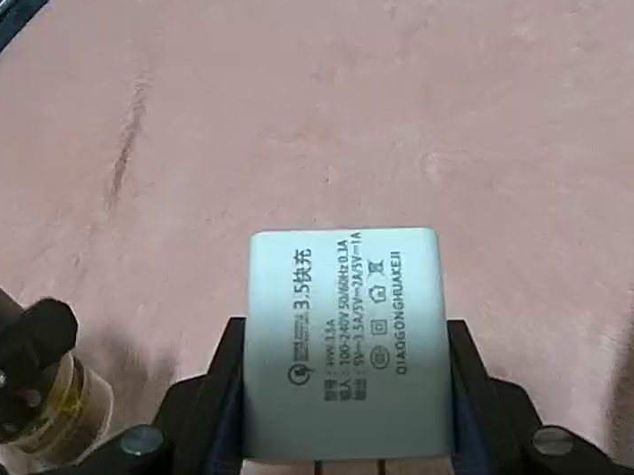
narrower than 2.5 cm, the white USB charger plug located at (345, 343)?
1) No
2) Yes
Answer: 1
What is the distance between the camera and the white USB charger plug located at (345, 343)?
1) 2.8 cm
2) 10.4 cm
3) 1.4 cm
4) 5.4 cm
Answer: 2
